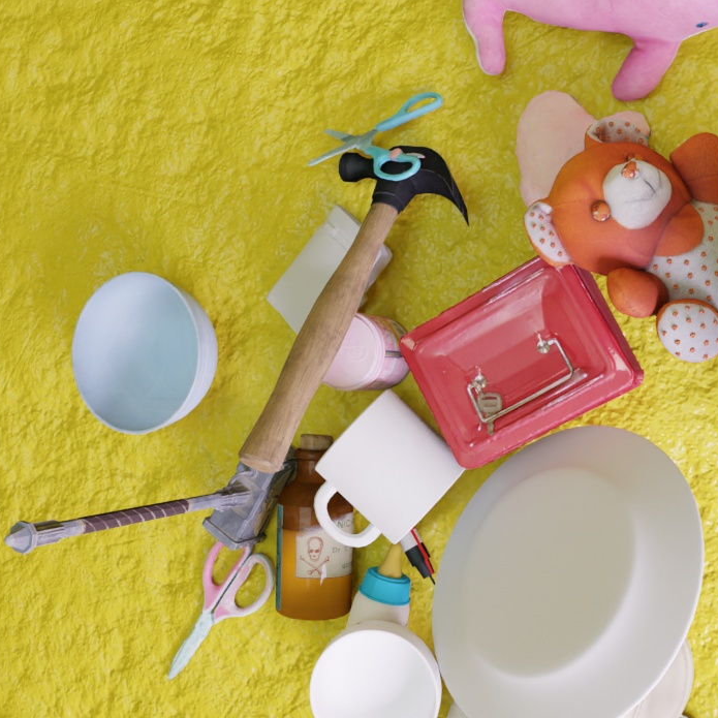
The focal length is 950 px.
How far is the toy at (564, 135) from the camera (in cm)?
75.3
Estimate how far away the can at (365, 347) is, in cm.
81.4
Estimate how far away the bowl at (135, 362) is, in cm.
90.9
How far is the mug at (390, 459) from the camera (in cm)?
78.0
